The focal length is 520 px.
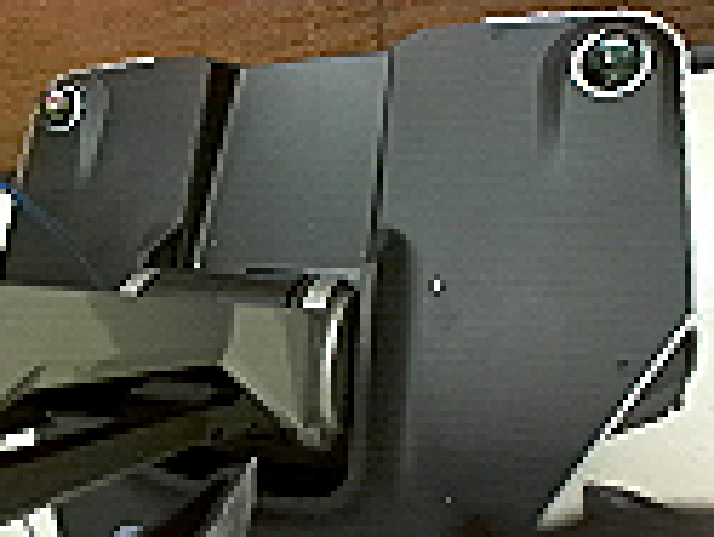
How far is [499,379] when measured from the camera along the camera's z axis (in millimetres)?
389

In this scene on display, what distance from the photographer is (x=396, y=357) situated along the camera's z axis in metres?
0.403

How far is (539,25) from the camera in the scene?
43.8 centimetres

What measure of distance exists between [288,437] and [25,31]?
0.989 meters

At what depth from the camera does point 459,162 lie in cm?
43.3

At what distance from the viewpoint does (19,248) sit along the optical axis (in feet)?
1.772

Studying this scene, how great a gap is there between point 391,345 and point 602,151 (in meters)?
0.224

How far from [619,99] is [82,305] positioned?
408mm

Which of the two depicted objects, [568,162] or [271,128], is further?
[271,128]

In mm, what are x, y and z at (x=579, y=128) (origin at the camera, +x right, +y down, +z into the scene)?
(176, -111, 416)

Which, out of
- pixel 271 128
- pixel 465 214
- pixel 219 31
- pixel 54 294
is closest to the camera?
pixel 54 294

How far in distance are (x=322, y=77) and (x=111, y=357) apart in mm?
417

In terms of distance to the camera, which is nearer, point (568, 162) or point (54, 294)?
point (54, 294)

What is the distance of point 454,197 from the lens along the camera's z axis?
16.82 inches

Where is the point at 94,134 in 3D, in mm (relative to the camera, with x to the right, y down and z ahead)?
(-280, -144, 540)

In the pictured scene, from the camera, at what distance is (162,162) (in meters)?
0.508

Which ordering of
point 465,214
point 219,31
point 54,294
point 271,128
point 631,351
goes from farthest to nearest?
point 219,31
point 271,128
point 465,214
point 631,351
point 54,294

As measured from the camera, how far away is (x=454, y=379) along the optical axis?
0.393 m

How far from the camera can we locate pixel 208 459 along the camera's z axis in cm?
38.4

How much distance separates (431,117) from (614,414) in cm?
27.2

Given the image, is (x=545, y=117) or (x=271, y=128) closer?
(x=545, y=117)

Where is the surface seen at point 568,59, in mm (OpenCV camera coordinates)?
(172, -170, 427)

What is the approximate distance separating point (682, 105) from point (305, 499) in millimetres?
407
